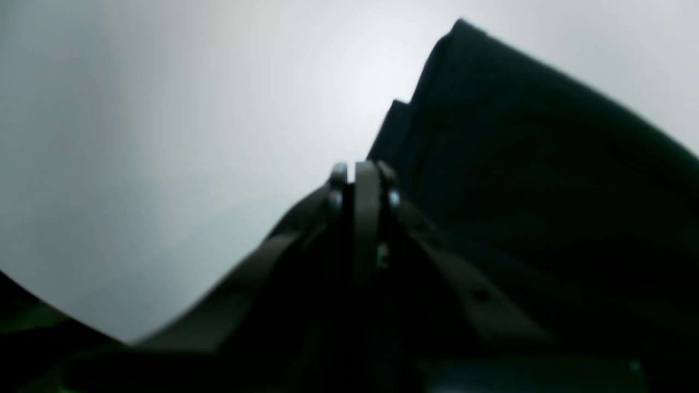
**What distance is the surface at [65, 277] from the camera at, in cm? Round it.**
Roughly 15 centimetres

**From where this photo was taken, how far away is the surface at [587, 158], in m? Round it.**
Roughly 0.19 metres

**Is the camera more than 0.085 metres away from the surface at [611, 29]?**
Yep

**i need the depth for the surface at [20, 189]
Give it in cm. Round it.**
Roughly 16 centimetres

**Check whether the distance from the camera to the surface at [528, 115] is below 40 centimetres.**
Yep

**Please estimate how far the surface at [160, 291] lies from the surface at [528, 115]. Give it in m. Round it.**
Roughly 0.23 metres

